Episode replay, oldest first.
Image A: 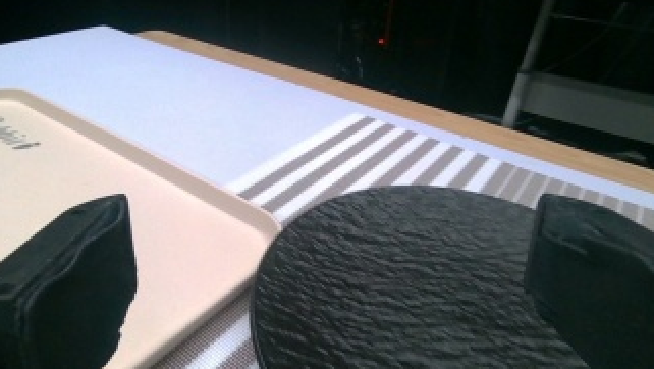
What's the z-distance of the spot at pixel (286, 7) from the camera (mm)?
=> 1575
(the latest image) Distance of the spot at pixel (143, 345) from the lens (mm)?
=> 199
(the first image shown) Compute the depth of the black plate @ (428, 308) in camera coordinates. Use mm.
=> 231
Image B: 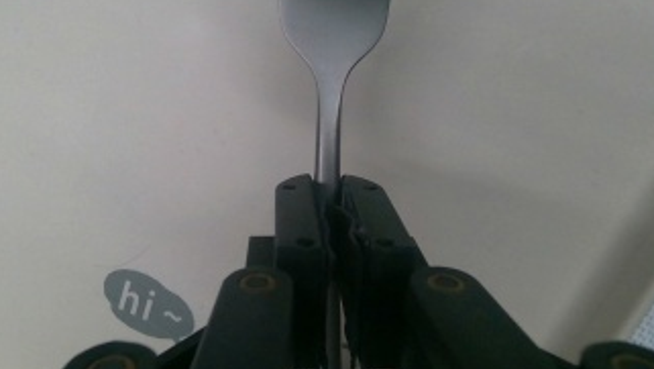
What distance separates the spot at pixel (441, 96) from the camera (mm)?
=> 124
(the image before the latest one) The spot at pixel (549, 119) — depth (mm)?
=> 1732
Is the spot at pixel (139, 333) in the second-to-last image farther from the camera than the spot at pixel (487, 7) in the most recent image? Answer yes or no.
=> Yes
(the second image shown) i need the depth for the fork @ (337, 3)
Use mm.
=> 93
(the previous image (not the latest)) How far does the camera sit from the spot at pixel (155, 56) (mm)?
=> 575
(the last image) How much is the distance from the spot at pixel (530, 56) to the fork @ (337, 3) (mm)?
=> 58
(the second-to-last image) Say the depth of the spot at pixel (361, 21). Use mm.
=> 1924
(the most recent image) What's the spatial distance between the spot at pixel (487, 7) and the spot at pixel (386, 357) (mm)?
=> 94
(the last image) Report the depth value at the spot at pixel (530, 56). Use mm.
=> 121
